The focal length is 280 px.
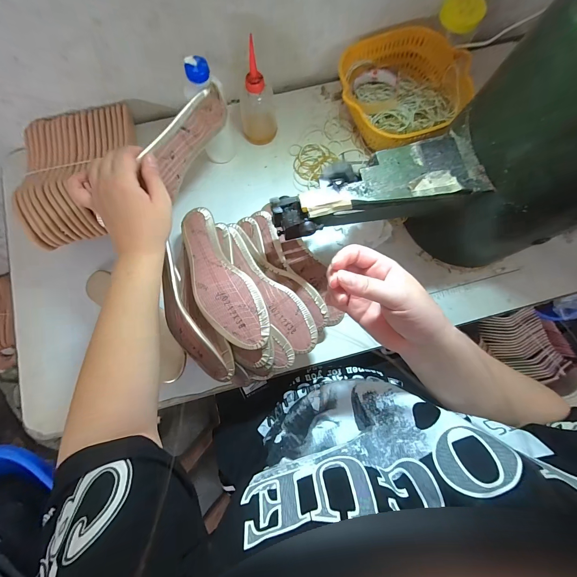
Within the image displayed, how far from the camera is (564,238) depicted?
1.633 ft

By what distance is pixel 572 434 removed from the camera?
0.257 metres

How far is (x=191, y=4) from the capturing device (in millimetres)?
404

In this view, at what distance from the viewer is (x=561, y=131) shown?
0.830 ft

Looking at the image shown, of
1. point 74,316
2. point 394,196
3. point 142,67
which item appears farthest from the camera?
point 74,316

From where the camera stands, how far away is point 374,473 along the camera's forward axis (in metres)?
0.241

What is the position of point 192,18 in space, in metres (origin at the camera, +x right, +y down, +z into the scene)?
(-0.140, -0.395, 0.417)

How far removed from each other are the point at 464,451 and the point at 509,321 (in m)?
0.933

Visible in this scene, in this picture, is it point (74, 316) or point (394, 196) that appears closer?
point (394, 196)

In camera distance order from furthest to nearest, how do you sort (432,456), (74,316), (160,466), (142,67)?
(74,316), (142,67), (160,466), (432,456)

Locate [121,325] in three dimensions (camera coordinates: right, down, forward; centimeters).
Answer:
(-19.1, 4.2, 32.6)

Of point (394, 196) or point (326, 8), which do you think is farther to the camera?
point (326, 8)

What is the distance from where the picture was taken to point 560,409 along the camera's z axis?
307 mm

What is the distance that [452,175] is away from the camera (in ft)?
1.091

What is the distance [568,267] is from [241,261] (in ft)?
1.900

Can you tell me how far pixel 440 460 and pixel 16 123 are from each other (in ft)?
2.462

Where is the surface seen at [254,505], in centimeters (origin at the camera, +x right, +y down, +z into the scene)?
(-2.7, 17.3, 22.7)

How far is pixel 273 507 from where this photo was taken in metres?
0.223

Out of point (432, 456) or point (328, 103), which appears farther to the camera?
point (328, 103)

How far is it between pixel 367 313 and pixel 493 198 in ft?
0.705

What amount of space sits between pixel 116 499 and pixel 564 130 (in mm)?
501

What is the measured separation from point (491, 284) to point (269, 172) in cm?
44.2

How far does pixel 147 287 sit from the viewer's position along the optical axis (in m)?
0.345
